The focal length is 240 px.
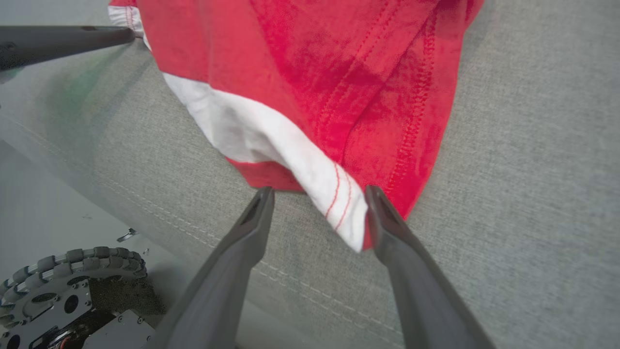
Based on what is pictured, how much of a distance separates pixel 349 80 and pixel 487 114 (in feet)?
0.233

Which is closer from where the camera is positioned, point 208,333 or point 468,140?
point 208,333

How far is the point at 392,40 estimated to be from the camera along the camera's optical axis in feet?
0.401

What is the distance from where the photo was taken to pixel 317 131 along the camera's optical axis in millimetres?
126

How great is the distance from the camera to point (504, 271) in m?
0.097

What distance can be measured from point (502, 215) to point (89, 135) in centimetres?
27.7

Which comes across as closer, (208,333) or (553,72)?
(208,333)

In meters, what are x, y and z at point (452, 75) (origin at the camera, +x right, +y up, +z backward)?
(0.072, 0.050, -0.119)

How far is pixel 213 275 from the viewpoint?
0.220ft

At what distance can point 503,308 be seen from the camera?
9.4 cm

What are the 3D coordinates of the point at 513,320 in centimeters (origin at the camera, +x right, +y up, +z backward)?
(8.3, -6.0, -9.3)

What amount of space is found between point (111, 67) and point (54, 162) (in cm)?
9.7

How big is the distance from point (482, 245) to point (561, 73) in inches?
4.03

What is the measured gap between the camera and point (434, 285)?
2.49 inches

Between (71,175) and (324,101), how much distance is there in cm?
22.0

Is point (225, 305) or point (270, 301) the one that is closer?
point (225, 305)

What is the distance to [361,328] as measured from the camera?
0.105 m

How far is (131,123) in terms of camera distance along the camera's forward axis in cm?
17.3

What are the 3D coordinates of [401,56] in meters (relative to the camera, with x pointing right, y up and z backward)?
(0.048, 0.061, -0.123)

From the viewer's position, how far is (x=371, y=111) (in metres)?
0.127

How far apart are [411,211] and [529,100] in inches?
3.27
